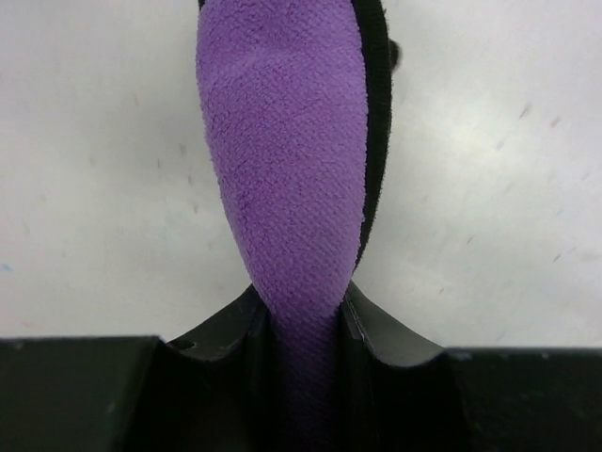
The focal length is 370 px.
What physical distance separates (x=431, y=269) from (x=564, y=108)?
100 mm

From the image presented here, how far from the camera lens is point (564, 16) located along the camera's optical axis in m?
0.168

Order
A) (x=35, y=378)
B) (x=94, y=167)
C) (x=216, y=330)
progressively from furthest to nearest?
1. (x=94, y=167)
2. (x=216, y=330)
3. (x=35, y=378)

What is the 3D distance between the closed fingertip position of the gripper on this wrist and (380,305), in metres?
0.070

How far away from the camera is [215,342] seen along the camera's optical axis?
0.075 meters

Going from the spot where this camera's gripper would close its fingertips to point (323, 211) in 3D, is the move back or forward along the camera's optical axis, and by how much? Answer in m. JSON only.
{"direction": "back", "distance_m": 0.057}

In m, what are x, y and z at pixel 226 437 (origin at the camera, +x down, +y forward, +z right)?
(0.036, 0.065, -0.015)

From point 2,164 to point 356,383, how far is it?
0.737ft

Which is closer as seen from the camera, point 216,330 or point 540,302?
point 216,330

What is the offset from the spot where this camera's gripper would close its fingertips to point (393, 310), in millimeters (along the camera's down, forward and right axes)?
(25, 53, 48)

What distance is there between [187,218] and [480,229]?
154mm

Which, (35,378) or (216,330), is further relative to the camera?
(216,330)

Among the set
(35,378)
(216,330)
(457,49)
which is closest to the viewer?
(35,378)

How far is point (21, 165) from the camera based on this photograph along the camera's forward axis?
198 millimetres

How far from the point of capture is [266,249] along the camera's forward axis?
0.310ft

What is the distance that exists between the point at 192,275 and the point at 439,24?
7.01 inches

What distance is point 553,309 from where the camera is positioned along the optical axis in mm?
197

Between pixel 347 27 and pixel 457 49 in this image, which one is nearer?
pixel 347 27

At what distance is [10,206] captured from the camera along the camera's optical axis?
0.665ft

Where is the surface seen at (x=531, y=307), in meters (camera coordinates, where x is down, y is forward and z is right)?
(0.041, 0.197, 0.120)

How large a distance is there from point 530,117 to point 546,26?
0.040 meters

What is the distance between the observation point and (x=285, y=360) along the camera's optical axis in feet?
0.331

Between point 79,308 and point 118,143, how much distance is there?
9.9 centimetres

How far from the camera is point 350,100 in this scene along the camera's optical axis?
89mm

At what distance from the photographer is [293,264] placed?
0.309 feet

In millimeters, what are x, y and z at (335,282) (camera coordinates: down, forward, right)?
(13, 99, 7)

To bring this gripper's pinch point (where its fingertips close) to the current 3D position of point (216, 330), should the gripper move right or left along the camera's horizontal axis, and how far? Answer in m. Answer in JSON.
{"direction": "left", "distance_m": 0.019}
